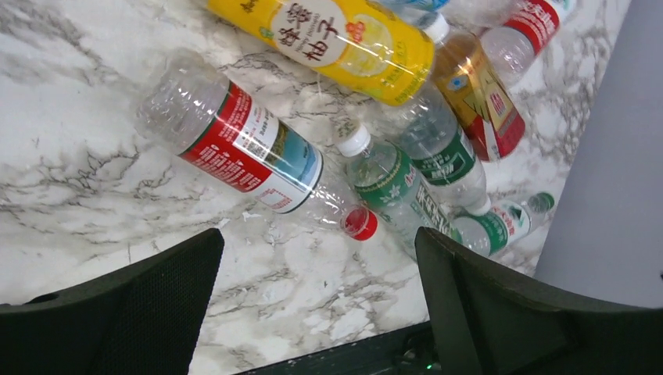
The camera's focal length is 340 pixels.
1. If the next step is grabbing the red label at [535, 19], which way, right or left in the camera image, should the gripper head?
right
2. Which direction, as seen by the camera, would carry the red label at [535, 19] toward the yellow bottle at [344, 37] rather than away from it: left or right?
left
3. Would a coin placed midway between the green label at [447, 166] and the yellow bottle at [344, 37] be on the right of the yellow bottle at [344, 37] in the photo?
yes
4. If someone wants to set a spoon beside the green label at [447, 166] on the side opposite the gripper, which side, right or left, in the camera's view should they use?
right
5. If the two objects were actually the same size, which would look bigger in the image, the yellow bottle at [344, 37] or the green label at [447, 166]?
the yellow bottle
